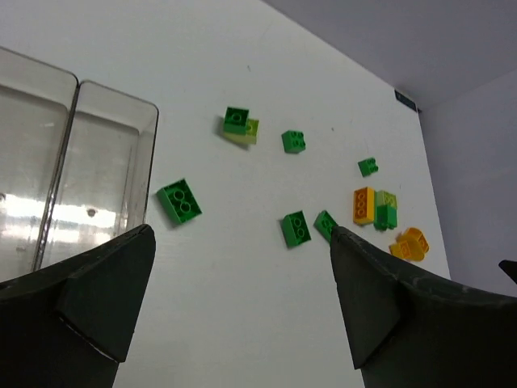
If someone viewed this photo upside down, would the square green brick @ [236, 119] look lower than the small green plastic brick @ [176, 198] to them? Format: JSON Answer: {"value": "yes"}
If the gripper visits the dark green lego @ [293, 141] and then comes home, is the outward part of the trip rightward as seen from the wrist camera? Format: JSON Answer: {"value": "yes"}
Which direction, right or left as seen by the camera, moves the small green plastic brick @ [176, 198] horizontally farther from the dark green lego @ [293, 141]? Format: JSON Answer: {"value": "left"}
If a banner gradually covered the image from the top down, which of the small green plastic brick @ [176, 198] or the square green brick @ [236, 119] would be hidden first? Format: JSON Answer: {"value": "the square green brick"}
